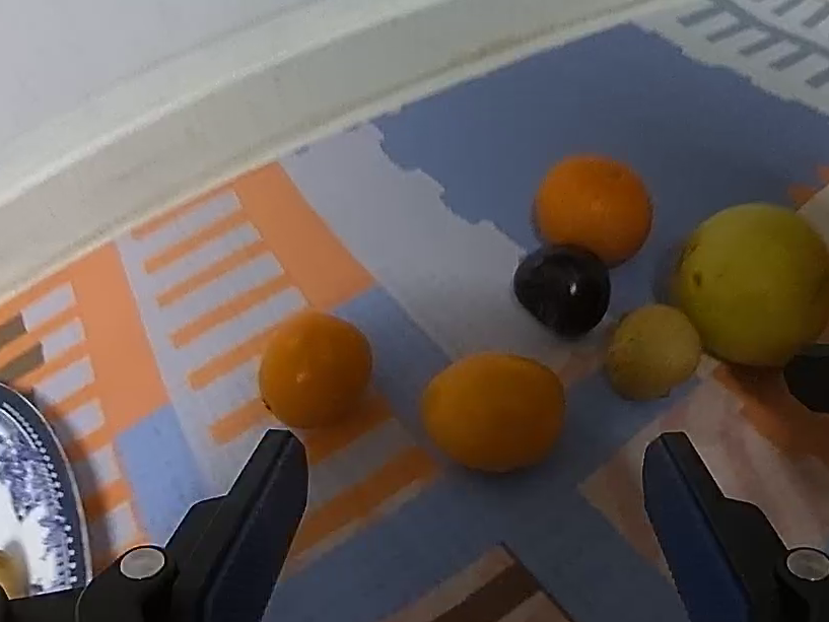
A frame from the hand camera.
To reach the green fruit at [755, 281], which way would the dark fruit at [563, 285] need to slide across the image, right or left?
right

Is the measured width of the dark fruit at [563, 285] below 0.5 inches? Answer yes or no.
no

